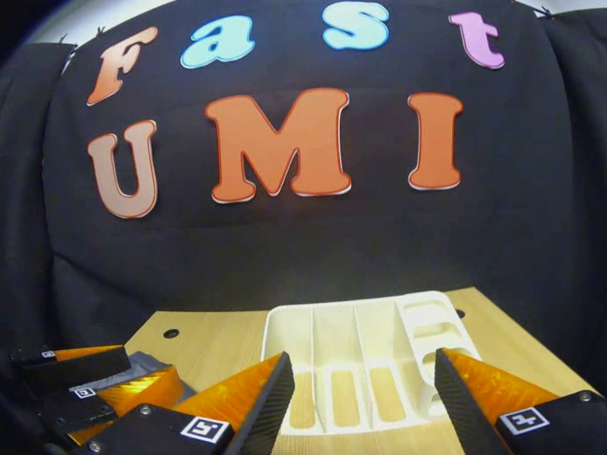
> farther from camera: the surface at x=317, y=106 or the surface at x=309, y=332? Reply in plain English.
the surface at x=317, y=106
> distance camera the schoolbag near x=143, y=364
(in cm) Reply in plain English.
Its depth is about 53.1 centimetres.
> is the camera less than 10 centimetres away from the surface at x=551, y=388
nope
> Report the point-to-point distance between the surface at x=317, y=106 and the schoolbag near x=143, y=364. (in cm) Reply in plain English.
I'd say 83.5 centimetres.
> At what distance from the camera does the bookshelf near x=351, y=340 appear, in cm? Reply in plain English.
The depth is 52.1 centimetres.
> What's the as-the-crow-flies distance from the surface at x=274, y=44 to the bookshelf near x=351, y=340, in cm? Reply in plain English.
My estimate is 83.6 centimetres.
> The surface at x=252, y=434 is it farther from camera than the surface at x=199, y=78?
nope
